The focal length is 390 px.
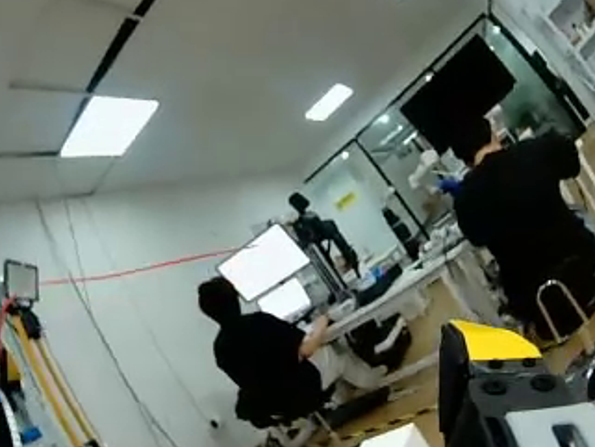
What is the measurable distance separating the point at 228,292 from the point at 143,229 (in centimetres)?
188.9

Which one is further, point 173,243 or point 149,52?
point 173,243

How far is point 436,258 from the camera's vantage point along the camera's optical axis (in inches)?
70.02

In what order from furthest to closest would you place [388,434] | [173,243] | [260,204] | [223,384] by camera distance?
1. [260,204]
2. [173,243]
3. [223,384]
4. [388,434]

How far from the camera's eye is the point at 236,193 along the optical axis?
16.357 ft

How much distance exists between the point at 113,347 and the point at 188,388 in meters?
0.672

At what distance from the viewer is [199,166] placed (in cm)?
415.2

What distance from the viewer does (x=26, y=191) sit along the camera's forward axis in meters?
2.476

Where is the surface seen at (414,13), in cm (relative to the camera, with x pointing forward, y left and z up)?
(395.9, -147.2, 233.2)

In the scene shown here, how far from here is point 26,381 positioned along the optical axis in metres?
1.776

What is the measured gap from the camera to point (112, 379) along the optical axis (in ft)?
7.786

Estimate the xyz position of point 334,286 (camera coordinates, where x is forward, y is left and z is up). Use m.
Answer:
(3.335, -0.327, -0.542)

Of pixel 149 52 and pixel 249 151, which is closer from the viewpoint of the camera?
pixel 149 52

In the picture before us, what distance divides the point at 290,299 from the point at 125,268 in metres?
1.420

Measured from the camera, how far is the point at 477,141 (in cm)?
142.9

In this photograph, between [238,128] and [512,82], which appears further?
[238,128]

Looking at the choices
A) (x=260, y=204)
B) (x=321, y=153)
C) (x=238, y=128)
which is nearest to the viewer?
(x=238, y=128)

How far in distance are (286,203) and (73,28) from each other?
14.434 ft

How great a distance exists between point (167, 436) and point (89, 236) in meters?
1.740

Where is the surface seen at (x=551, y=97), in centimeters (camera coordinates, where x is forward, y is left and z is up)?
(430.6, -354.8, 146.6)

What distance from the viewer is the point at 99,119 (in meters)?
2.338

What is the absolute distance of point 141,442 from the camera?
2.247 meters

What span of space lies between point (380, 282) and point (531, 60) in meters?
4.394
